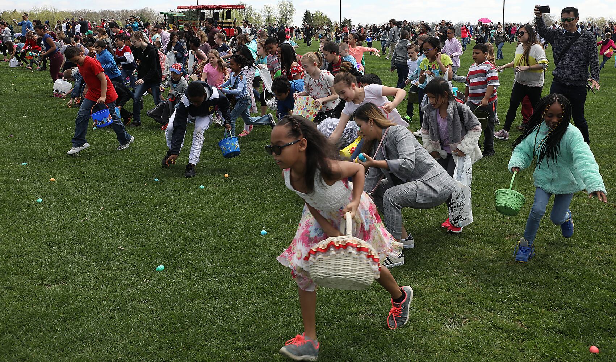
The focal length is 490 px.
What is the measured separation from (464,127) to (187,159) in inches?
203

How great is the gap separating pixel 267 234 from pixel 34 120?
8743mm

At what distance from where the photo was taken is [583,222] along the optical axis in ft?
18.6

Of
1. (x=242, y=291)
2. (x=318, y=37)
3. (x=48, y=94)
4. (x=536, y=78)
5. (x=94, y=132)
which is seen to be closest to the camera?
(x=242, y=291)

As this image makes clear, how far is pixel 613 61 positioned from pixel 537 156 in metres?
25.1

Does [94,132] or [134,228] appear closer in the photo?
[134,228]

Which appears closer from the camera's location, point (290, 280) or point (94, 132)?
point (290, 280)

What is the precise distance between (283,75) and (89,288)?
17.6 ft

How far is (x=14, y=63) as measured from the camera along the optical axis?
21.4m

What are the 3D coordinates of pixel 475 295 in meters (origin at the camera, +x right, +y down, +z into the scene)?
(1.46, 1.00, 4.24)

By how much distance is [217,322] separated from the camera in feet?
12.9

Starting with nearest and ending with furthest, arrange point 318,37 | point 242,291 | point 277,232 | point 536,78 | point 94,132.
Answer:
point 242,291
point 277,232
point 536,78
point 94,132
point 318,37

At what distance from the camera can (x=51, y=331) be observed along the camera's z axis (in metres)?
3.85

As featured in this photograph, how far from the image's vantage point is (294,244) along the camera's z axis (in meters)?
3.47

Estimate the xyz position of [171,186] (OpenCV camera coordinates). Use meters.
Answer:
(-2.06, 0.08, 7.39)

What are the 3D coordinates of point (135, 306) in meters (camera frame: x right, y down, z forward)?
(-1.48, 1.07, 4.18)

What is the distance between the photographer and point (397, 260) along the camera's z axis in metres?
4.76

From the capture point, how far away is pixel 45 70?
816 inches

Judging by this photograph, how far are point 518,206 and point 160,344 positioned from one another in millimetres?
3235

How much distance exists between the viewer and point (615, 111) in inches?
468

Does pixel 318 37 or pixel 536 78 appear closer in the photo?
pixel 536 78

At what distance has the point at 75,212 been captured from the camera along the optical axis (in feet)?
20.7

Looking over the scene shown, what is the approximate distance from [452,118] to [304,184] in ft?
8.62
